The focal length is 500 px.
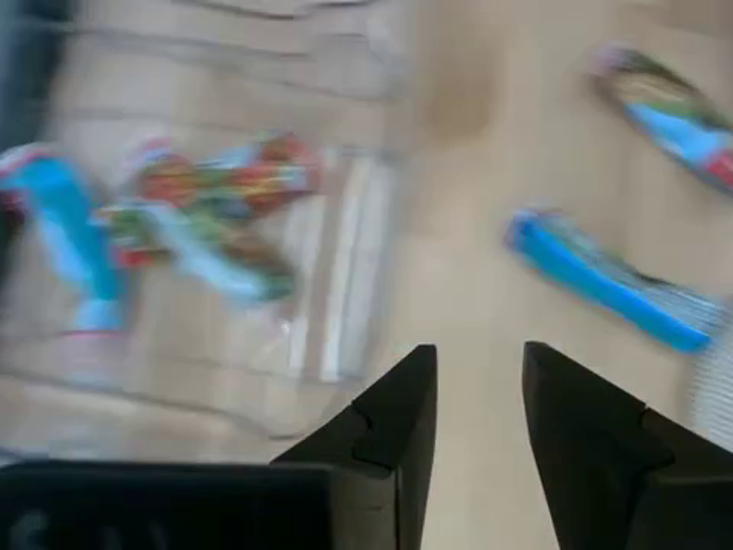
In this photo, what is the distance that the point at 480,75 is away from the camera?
0.31 m

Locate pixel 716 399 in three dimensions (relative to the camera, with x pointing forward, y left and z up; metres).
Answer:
(0.258, -0.199, -0.071)

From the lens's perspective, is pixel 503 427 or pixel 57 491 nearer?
pixel 57 491

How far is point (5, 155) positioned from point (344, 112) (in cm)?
20.1

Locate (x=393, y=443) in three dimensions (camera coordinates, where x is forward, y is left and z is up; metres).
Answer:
(0.062, -0.004, -0.021)

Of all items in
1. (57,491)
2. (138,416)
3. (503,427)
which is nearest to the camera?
(57,491)

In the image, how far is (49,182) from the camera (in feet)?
1.00

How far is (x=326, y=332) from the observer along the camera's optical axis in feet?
0.99

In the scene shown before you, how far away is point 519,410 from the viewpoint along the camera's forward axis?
27.9 centimetres

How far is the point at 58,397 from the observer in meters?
0.32

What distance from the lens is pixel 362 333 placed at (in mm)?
298

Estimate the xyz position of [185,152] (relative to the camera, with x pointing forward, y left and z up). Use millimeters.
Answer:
(329, 114, 78)

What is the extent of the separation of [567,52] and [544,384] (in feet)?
0.95

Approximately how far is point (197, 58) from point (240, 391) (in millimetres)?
217

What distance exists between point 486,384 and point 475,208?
106mm

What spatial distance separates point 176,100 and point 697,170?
330 millimetres

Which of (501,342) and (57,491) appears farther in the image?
(501,342)

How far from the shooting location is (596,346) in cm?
27.8

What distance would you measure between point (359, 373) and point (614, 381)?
150mm

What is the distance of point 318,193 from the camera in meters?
0.31

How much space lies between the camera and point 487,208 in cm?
29.8

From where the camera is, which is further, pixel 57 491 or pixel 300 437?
pixel 300 437

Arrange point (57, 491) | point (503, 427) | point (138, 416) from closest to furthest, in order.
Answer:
point (57, 491)
point (503, 427)
point (138, 416)
